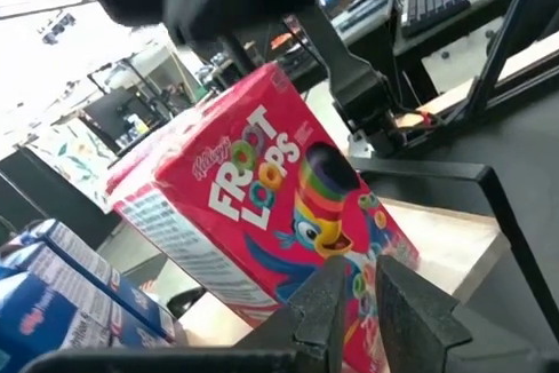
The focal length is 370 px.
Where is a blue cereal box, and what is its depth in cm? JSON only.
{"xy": [53, 232], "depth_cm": 20.4}
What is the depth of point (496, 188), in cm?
17.0
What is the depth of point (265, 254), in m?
0.134
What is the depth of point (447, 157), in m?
0.527
